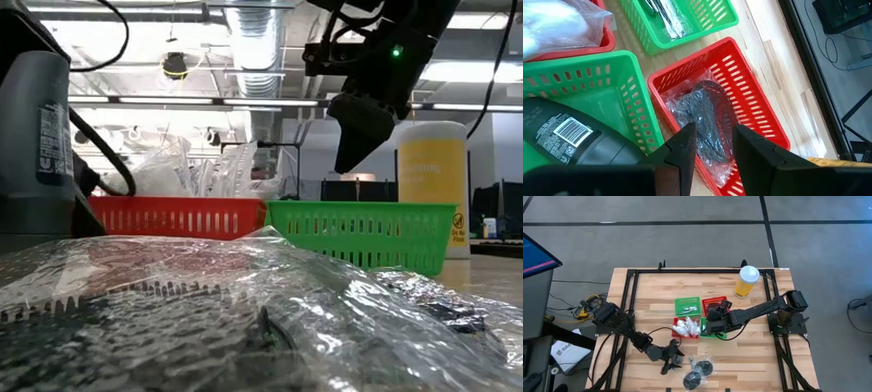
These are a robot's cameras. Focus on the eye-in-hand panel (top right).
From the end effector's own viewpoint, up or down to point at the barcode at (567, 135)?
Shift down.
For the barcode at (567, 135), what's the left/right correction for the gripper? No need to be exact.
Estimate: 11 centimetres left.
